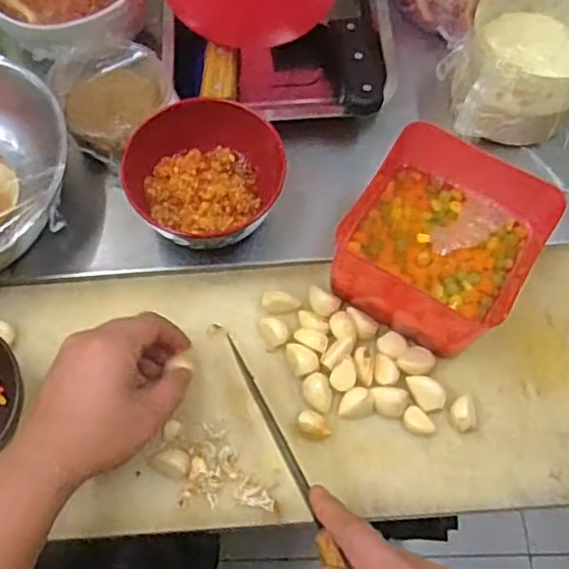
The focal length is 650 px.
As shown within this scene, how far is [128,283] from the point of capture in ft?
1.76

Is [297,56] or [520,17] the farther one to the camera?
[297,56]

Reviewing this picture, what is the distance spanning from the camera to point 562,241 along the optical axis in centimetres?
56.1

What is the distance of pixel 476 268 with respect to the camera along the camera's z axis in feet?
1.64

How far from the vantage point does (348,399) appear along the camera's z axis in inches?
19.28

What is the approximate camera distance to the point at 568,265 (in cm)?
55.0

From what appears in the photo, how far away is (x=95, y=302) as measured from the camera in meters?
0.53

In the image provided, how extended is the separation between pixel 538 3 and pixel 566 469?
387 mm

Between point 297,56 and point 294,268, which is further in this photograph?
point 297,56

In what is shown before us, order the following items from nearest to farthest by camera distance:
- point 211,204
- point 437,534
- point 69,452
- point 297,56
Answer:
point 69,452
point 211,204
point 297,56
point 437,534

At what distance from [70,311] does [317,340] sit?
0.654 ft

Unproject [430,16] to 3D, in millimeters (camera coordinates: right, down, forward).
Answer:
(135, -249, 618)

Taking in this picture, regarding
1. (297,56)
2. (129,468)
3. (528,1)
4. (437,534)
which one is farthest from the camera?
(437,534)

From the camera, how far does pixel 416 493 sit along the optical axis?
476 mm

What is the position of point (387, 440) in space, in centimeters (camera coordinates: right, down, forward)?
(7.5, 11.5, 48.6)

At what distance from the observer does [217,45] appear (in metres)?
0.57

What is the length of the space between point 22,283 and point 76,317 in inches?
2.31

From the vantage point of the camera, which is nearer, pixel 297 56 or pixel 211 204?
pixel 211 204

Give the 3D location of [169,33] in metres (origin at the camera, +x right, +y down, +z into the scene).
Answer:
(-0.104, -0.226, 0.581)

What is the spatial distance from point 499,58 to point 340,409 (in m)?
0.29

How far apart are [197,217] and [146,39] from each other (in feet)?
0.68

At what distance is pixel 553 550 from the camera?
132.7 cm

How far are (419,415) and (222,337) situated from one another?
0.16 metres
